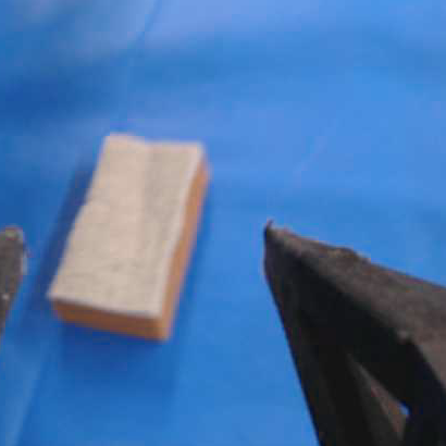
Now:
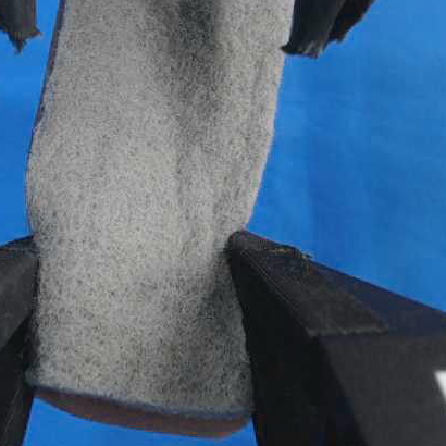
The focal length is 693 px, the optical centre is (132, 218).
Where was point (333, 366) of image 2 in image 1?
on the gripper
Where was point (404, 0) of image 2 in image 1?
out of view
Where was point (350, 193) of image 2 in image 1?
out of view
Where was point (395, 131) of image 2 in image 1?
out of view
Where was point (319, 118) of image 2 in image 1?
out of view
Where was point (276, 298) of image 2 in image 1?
on the gripper
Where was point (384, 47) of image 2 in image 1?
out of view
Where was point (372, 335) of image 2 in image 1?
on the gripper
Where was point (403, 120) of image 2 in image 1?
out of view
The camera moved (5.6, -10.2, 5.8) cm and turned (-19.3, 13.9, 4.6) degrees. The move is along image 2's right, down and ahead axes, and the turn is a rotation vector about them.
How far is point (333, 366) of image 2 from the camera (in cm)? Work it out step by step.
In image 1: it moves with the camera, so can't triangulate
Estimated depth ≈ 8.2 cm
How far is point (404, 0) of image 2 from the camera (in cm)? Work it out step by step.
In image 1: out of view, so can't triangulate
Estimated depth ≈ 34.1 cm
